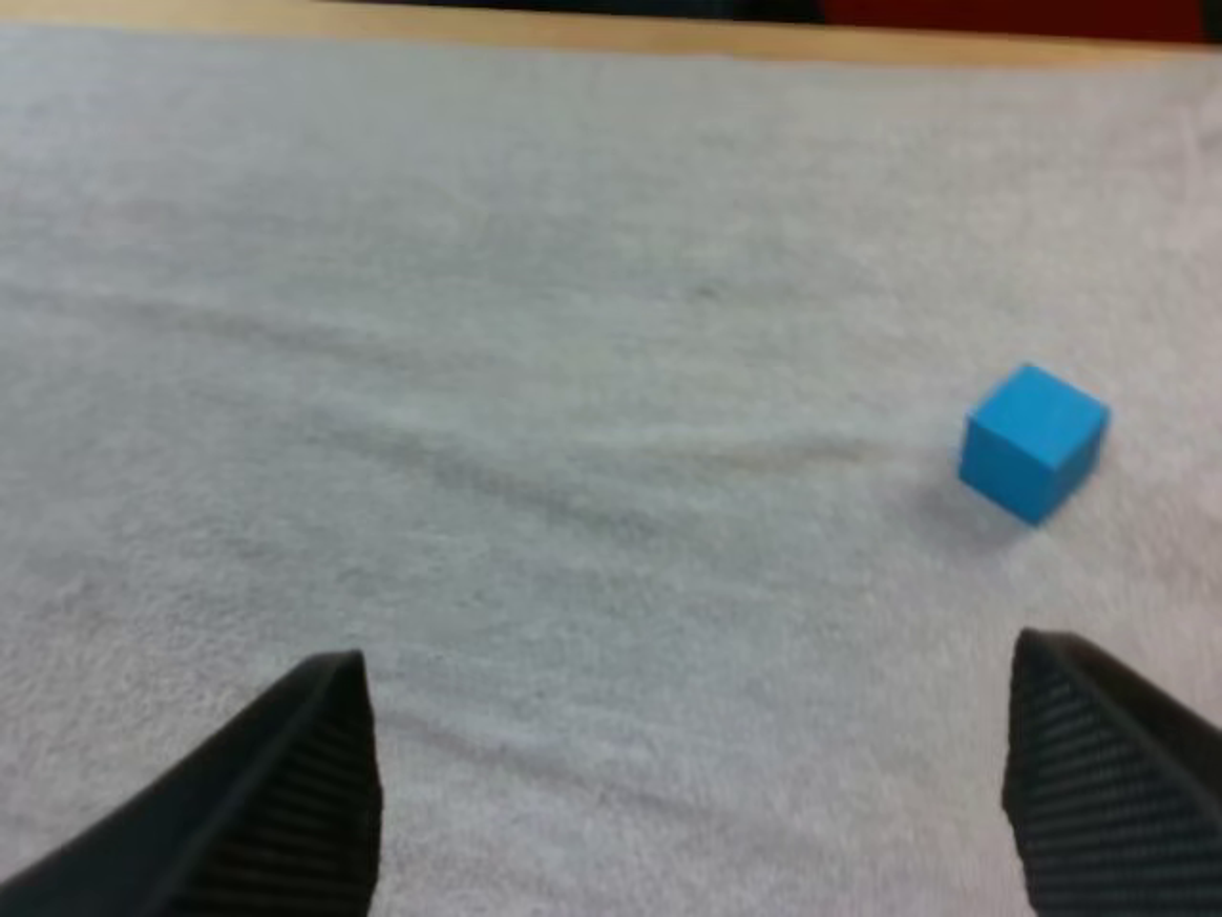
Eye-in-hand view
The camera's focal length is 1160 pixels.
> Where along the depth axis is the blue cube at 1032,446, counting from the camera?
The z-distance from the camera to the blue cube at 1032,446 is 44.1 centimetres.
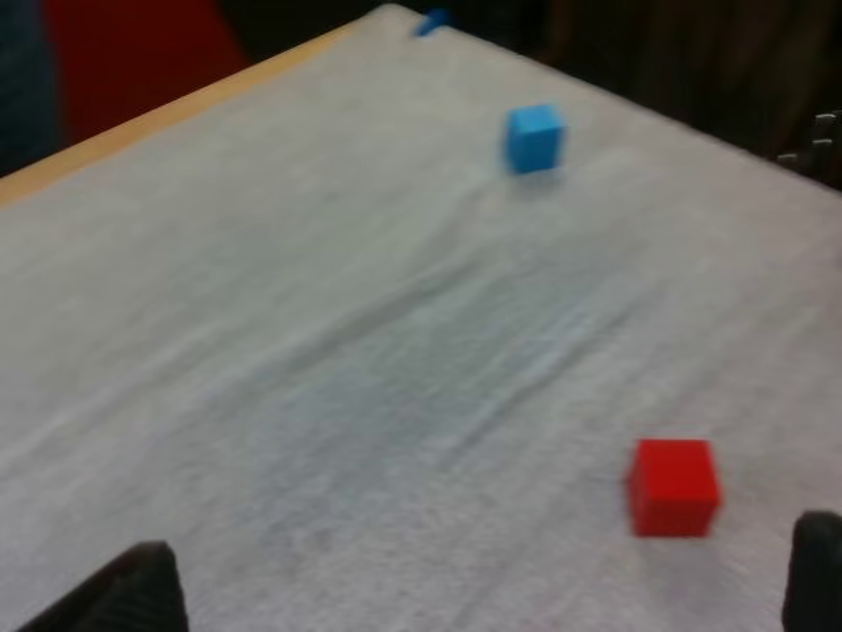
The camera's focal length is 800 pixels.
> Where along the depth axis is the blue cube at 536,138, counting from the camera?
The z-distance from the camera to the blue cube at 536,138 is 64.8 centimetres.
